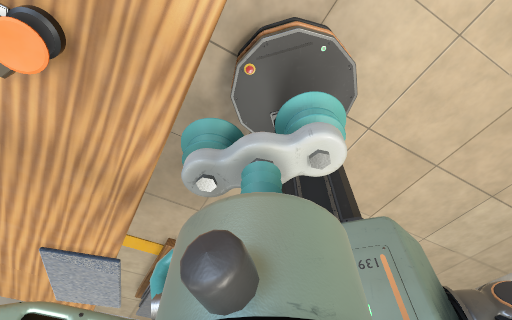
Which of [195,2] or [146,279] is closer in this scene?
[195,2]

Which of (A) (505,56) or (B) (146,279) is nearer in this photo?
(A) (505,56)

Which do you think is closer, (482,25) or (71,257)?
(71,257)

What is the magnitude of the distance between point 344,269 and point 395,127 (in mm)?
1781

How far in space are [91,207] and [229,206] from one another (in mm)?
1022

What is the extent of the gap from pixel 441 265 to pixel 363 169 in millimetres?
1596

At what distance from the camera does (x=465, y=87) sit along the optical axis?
147.0 cm

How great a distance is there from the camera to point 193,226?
0.227 feet

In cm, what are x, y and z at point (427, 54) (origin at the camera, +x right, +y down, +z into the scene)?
(84.6, -52.0, 136.1)

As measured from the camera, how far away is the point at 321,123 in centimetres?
10.8

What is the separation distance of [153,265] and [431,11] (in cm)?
269.4

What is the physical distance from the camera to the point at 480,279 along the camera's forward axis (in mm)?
2782

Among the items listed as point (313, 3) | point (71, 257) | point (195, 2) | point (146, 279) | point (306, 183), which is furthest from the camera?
point (146, 279)

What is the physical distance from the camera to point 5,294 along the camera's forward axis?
1.332 metres

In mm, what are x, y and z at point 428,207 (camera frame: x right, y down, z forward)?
(1305, 359, 2087)

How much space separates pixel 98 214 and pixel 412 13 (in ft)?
5.037

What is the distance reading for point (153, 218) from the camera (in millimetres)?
2189

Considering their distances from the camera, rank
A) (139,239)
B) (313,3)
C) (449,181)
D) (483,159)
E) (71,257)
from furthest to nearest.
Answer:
(139,239) > (449,181) > (483,159) > (313,3) > (71,257)

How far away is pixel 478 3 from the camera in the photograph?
121.8cm

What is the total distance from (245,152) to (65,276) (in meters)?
1.435

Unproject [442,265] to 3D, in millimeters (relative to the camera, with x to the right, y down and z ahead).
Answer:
(1767, 1000, 2616)

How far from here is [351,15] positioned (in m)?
1.252

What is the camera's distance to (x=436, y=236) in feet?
7.617
